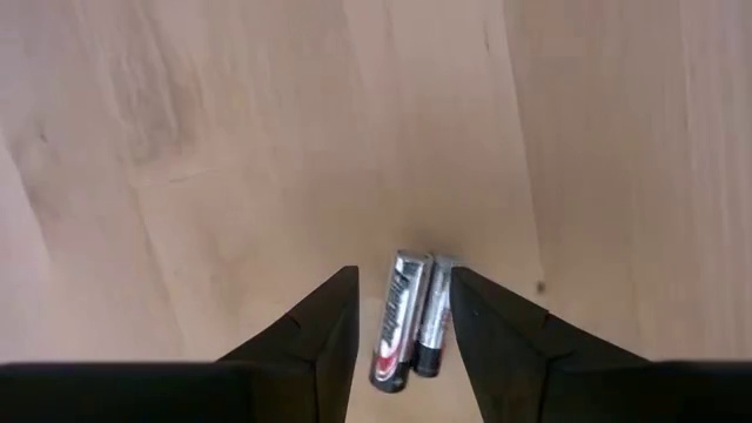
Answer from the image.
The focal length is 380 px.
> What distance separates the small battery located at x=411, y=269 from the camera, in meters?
~0.121 meters
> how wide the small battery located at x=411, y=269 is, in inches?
~0.5 inches
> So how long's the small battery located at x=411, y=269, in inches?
~1.9 inches
